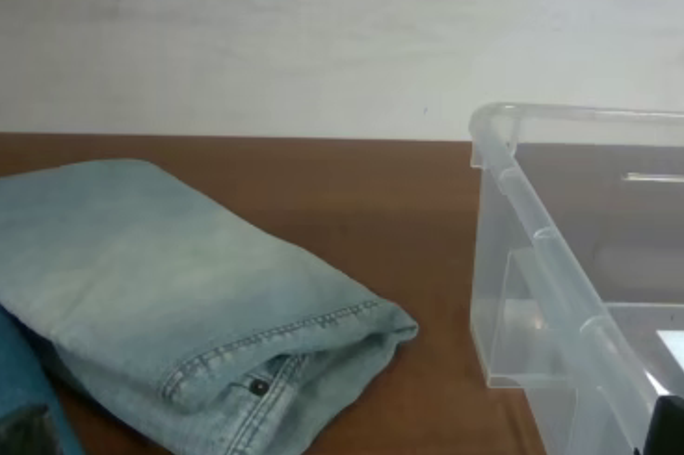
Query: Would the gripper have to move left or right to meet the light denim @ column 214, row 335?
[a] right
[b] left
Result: b
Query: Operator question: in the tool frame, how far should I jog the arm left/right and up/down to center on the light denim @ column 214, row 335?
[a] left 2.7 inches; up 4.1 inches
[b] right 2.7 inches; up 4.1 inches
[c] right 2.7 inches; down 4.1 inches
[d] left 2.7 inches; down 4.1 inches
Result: d
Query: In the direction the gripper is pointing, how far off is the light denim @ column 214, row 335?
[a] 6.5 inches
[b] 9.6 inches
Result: a
